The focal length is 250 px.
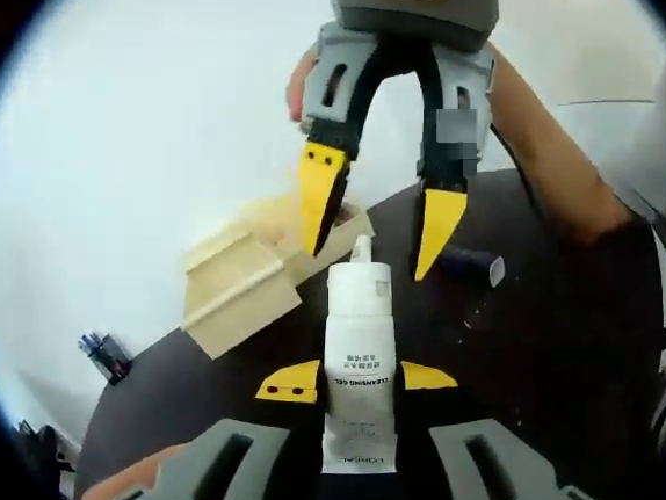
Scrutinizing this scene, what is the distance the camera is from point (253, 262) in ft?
0.894

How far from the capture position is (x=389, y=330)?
0.099 metres

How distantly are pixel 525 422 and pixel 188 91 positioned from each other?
79.8 cm

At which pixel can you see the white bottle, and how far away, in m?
(359, 357), 0.092 m

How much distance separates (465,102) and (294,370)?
141 millimetres

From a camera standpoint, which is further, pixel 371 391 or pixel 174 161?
pixel 174 161

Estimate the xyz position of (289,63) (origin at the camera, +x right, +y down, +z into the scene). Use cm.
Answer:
(-13.7, -53.5, 54.9)

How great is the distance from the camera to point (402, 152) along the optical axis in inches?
29.61

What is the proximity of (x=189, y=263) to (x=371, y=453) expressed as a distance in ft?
1.191

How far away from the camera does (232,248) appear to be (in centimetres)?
37.2

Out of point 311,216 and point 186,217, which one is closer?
point 311,216

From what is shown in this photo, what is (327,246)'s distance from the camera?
1.464 feet

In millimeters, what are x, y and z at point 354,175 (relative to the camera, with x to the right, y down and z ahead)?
(60, -215, 688)

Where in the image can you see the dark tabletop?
(557,334)

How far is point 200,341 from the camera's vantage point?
8.46 inches

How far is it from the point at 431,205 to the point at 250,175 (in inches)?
21.75

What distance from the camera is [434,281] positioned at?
0.861ft

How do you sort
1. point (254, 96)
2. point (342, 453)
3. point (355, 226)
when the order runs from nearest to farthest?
point (342, 453)
point (355, 226)
point (254, 96)

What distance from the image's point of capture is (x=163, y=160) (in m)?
0.461
